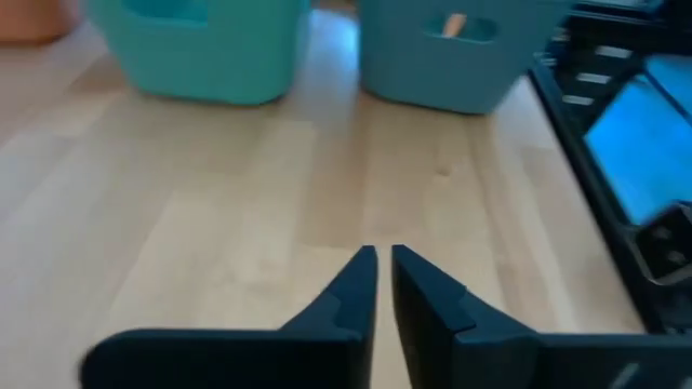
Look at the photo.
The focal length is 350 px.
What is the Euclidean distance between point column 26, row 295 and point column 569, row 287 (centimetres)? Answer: 34.2
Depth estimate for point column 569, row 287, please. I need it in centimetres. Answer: 24.2
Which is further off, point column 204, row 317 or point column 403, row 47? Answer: point column 403, row 47
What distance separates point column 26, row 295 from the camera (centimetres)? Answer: 20.0
